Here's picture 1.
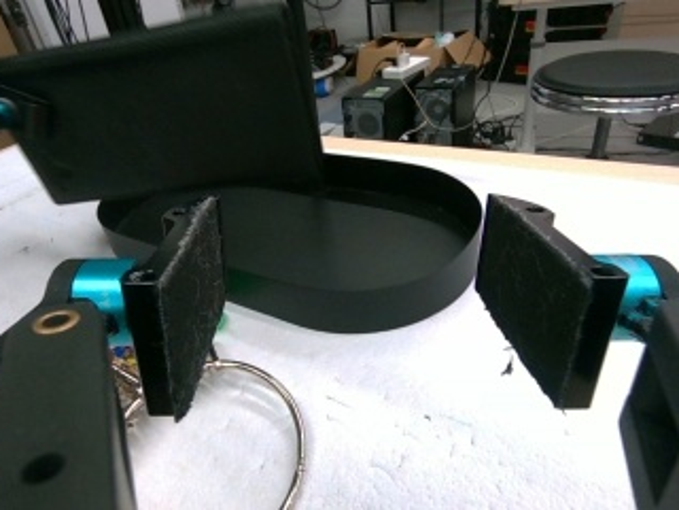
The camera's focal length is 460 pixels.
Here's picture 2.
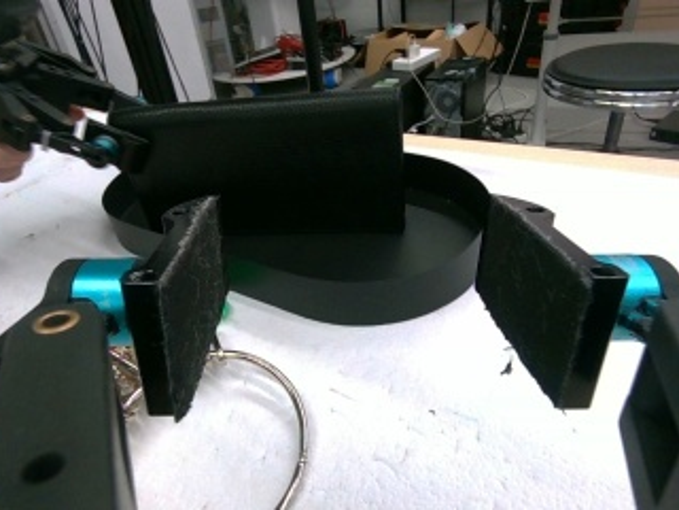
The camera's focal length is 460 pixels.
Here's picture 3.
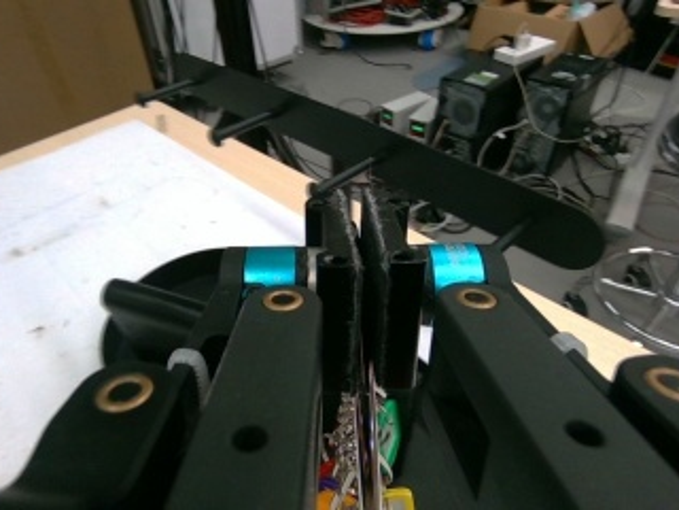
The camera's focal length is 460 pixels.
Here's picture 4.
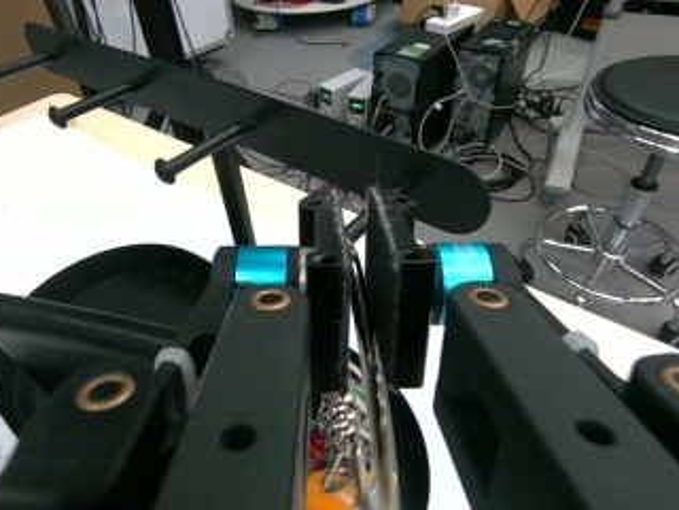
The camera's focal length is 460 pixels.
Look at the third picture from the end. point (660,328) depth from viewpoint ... 7.1 cm.
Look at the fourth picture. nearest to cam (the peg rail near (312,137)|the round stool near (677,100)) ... The peg rail.
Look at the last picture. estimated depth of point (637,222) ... 100.2 cm.
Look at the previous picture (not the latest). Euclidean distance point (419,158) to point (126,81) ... 203.2 cm.
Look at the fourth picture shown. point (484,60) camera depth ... 145.4 cm.
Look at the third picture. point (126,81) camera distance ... 186.8 cm.
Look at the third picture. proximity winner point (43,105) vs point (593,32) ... Point (43,105).
